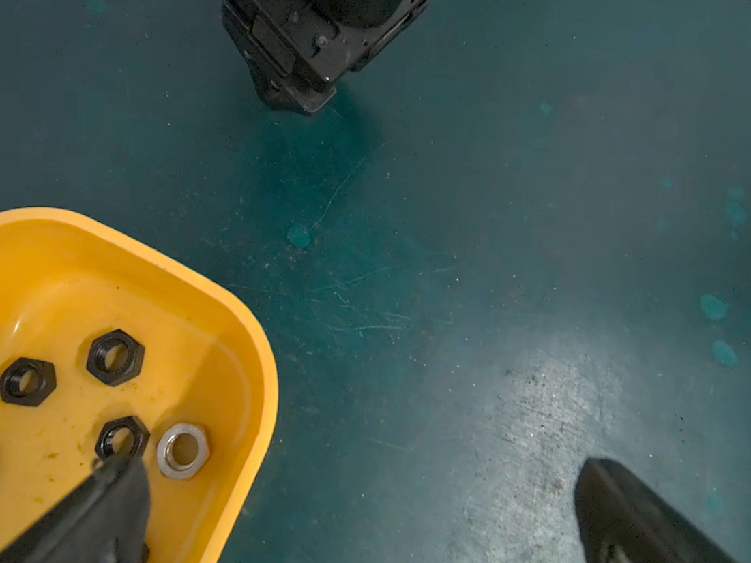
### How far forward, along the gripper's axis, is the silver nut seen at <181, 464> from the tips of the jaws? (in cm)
Around 9.3 cm

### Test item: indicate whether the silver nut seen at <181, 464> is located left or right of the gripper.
Left

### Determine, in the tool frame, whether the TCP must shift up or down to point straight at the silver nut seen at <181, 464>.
Down

